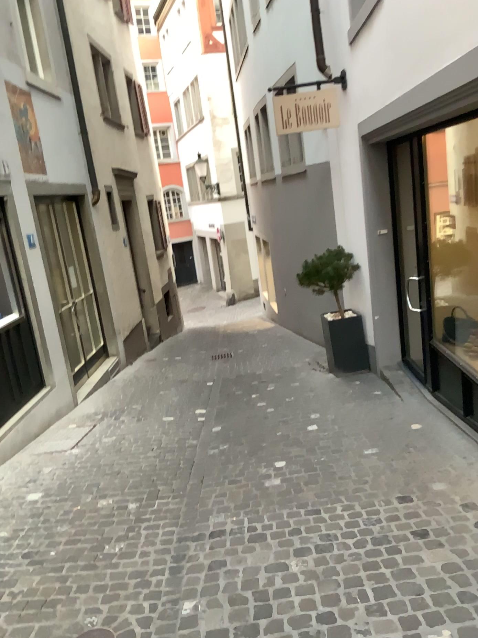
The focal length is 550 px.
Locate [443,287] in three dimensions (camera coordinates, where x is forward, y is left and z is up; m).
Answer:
(4.84, -1.79, 0.28)

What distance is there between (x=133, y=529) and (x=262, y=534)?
819mm

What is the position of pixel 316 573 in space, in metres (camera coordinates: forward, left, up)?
(2.60, -0.37, -1.20)

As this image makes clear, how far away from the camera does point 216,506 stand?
3472 mm

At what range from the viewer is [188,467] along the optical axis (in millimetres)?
4229

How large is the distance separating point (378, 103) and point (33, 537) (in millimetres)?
4100

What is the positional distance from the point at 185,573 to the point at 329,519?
85cm

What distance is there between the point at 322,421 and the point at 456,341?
1320 millimetres

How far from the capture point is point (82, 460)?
468 centimetres

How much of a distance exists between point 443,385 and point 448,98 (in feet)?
7.80

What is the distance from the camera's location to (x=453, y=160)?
459cm

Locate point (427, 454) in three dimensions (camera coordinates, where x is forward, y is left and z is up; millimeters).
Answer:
(3761, -1286, -924)

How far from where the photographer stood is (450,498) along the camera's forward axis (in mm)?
3096

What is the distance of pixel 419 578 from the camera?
2435 mm

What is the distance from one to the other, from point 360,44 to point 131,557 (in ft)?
14.7

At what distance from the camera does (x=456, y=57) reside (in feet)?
9.32

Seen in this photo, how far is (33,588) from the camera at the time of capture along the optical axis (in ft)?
9.13

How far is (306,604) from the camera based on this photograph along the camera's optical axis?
2.39 metres
